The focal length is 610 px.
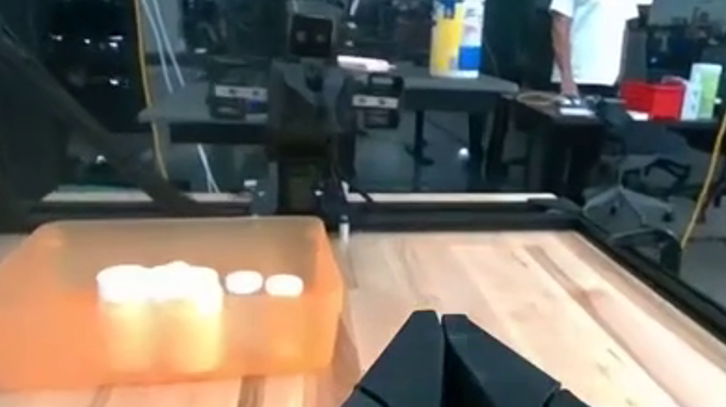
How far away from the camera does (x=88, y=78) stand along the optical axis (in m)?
3.200

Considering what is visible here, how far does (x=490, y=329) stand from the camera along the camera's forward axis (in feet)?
1.706

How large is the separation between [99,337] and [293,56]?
1.032ft

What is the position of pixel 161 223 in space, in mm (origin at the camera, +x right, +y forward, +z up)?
(-192, 581, -20)

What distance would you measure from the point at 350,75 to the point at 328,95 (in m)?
0.046

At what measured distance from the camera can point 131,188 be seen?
2.805ft

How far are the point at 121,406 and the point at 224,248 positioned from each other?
21.5cm

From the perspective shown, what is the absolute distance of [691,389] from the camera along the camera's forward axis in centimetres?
42.9

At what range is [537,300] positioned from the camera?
578mm

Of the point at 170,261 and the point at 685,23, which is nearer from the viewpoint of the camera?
the point at 170,261

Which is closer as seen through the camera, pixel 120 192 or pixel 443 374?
pixel 443 374

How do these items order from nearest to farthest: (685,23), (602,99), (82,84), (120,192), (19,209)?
(19,209)
(120,192)
(602,99)
(82,84)
(685,23)

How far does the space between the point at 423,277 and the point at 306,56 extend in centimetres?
25.3

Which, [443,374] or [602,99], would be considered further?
[602,99]

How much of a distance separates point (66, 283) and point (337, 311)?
0.294 metres

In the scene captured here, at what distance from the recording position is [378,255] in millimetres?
686

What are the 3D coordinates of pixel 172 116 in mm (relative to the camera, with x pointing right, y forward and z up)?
(-390, 1258, 177)

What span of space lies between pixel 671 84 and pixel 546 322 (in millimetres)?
2329

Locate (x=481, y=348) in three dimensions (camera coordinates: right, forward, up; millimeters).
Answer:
(17, 87, -21)

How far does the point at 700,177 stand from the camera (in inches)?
139.56

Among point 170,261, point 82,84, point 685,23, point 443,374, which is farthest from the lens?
point 685,23

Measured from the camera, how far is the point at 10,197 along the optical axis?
0.719m

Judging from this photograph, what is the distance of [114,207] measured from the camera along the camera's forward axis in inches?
30.46
